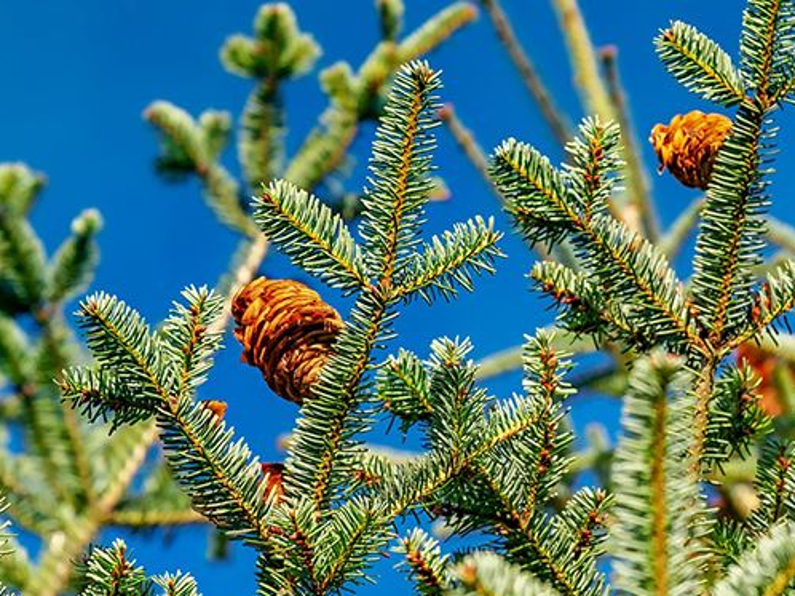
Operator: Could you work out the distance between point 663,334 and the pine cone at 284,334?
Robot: 15.0 centimetres
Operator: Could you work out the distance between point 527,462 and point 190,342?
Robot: 13.2 centimetres
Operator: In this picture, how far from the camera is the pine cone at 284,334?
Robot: 69.5 centimetres
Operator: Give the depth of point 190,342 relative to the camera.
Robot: 64.1 centimetres
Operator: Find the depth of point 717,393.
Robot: 66.7 centimetres
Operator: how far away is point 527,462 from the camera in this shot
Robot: 63.7 centimetres
